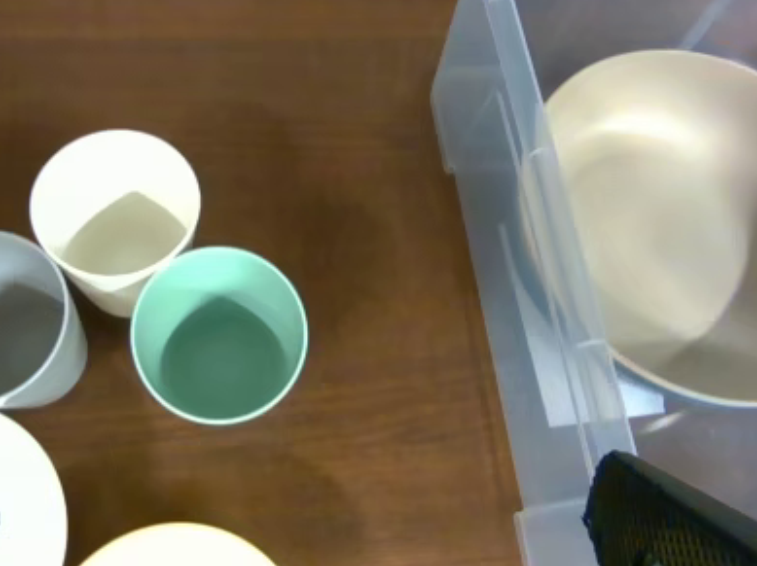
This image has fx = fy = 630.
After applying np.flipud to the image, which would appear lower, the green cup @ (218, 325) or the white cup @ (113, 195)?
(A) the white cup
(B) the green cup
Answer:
(A) the white cup
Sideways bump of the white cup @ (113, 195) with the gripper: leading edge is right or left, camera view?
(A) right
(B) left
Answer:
(B) left
